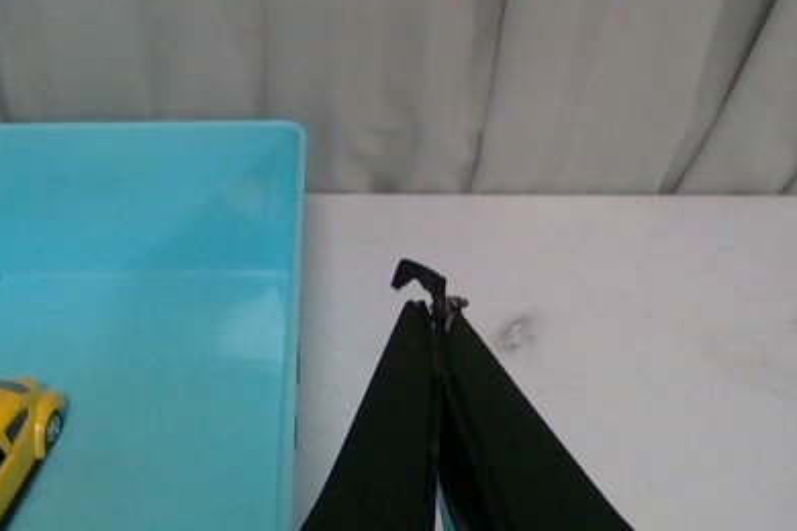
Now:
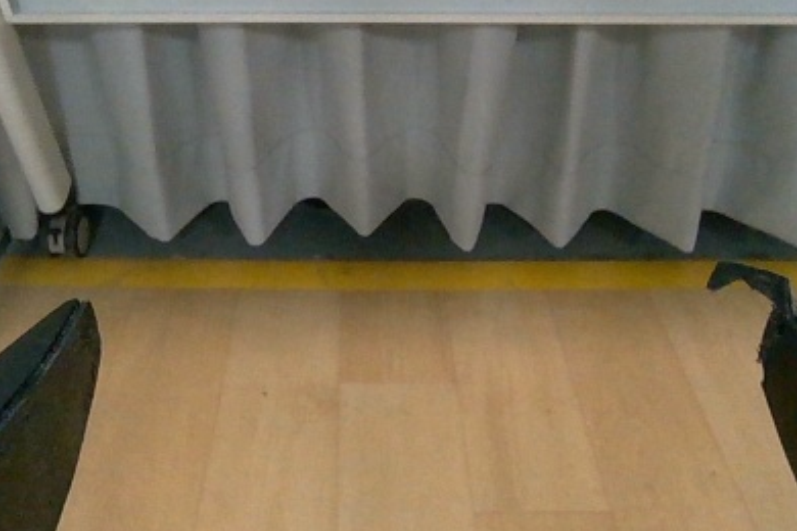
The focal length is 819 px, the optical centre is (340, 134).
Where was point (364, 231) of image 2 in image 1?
hidden
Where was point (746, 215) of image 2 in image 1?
hidden
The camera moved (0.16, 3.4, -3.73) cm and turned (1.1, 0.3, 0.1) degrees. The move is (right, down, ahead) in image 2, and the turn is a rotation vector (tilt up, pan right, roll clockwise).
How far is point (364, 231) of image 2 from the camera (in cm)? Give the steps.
Same point in image 1: hidden, so can't triangulate
Depth ~ 90.5 cm
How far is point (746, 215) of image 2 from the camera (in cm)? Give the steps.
Same point in image 1: hidden, so can't triangulate
Depth ~ 91.6 cm
